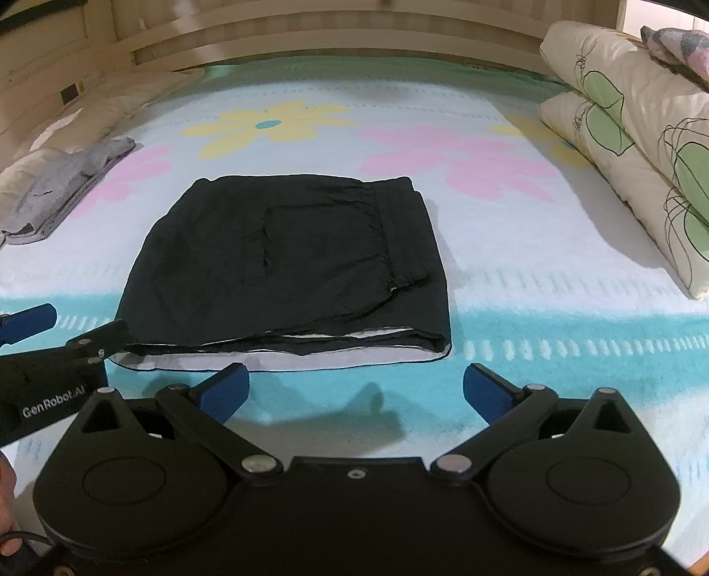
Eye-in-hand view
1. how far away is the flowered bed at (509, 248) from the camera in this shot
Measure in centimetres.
About 33.1 centimetres.
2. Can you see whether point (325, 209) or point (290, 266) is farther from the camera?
Point (325, 209).
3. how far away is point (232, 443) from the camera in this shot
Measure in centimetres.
About 6.4 centimetres.
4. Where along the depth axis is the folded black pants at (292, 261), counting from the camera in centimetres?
About 26.9 centimetres.
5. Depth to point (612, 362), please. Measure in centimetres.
About 22.9 centimetres.
